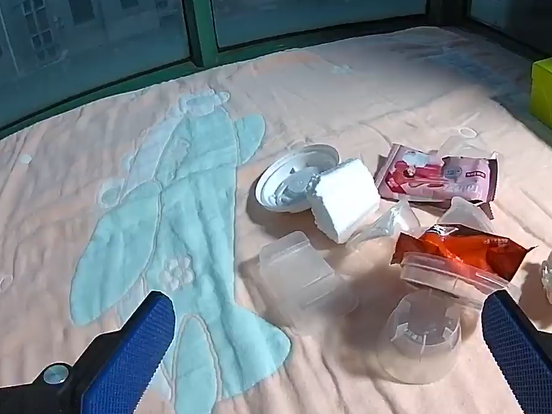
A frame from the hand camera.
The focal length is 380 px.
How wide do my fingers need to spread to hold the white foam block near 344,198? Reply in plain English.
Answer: The true width of the white foam block near 344,198 is 69 millimeters.
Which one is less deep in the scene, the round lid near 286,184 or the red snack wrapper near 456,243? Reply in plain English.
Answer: Of the two, the round lid near 286,184 and the red snack wrapper near 456,243, the one nearest the camera is the red snack wrapper.
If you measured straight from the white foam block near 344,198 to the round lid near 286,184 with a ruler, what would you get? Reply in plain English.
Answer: The vector from the white foam block near 344,198 to the round lid near 286,184 has a length of 99 millimeters.
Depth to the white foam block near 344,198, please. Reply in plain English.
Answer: The z-distance from the camera to the white foam block near 344,198 is 328 millimeters.
